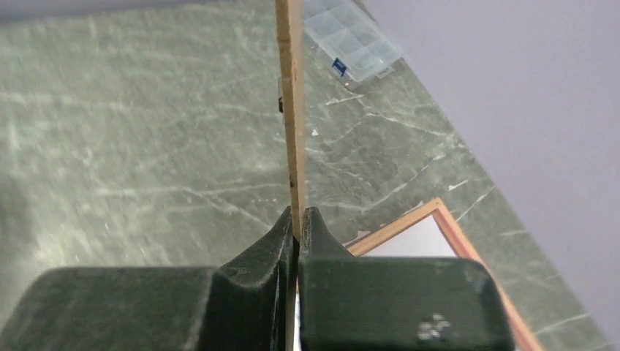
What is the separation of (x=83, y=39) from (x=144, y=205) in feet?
0.975

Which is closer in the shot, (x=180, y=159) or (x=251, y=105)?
(x=180, y=159)

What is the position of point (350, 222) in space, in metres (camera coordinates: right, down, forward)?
(0.051, 0.071, 0.468)

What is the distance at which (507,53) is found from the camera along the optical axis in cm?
48.7

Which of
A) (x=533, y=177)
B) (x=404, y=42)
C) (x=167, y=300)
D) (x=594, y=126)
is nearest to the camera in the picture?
(x=167, y=300)

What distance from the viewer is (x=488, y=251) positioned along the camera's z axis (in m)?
0.507

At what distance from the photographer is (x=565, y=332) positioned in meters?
0.480

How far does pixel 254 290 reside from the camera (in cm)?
4.3

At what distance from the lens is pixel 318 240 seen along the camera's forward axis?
3.85 inches

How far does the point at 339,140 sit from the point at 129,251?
337mm

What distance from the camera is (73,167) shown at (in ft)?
1.318

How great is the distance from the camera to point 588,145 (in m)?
0.434

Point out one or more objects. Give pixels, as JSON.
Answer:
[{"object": "clear plastic compartment box", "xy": [352, 37]}, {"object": "board", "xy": [291, 110]}]

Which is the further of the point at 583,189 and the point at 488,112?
the point at 488,112

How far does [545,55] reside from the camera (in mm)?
444

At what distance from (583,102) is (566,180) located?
0.392ft

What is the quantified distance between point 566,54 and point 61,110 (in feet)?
2.265

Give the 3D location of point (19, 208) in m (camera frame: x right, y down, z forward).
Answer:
(-0.347, 0.041, 0.368)
